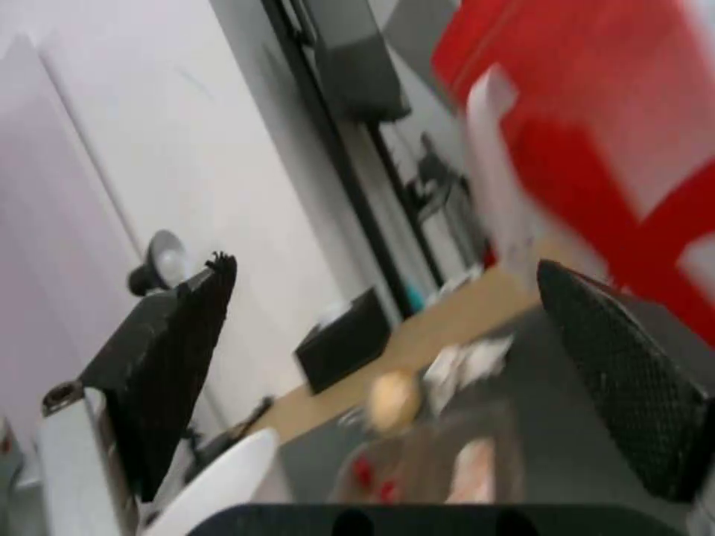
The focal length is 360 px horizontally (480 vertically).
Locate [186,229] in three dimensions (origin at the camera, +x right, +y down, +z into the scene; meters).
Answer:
(-0.491, -0.076, 1.031)

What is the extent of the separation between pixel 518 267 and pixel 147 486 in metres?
0.273

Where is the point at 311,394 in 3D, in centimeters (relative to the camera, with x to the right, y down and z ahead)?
(-11.5, 23.9, 89.0)

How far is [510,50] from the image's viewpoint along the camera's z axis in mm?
231

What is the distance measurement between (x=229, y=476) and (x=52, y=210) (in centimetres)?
101.6

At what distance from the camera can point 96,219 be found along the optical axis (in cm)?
107.9

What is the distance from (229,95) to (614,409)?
0.963m

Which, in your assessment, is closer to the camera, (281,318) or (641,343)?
(641,343)

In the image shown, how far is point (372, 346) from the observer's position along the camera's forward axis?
31.47 inches

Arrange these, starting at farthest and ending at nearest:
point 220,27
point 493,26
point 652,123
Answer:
point 220,27, point 493,26, point 652,123

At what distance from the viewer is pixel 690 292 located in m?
0.205

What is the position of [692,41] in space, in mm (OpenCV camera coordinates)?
(153, -77, 165)

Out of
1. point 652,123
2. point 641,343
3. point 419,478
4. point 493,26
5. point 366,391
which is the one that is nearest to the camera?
point 641,343

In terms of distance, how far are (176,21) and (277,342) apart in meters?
0.675

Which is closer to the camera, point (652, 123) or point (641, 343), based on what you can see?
point (641, 343)

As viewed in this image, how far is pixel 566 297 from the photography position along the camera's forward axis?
107 millimetres

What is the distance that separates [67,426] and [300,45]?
1026 millimetres

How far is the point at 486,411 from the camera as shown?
1.362ft

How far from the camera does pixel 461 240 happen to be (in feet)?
7.149

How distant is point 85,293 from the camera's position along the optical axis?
45.18 inches

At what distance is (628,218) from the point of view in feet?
0.708

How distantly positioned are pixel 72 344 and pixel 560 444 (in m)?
1.430

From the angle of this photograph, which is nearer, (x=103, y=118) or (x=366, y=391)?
(x=366, y=391)
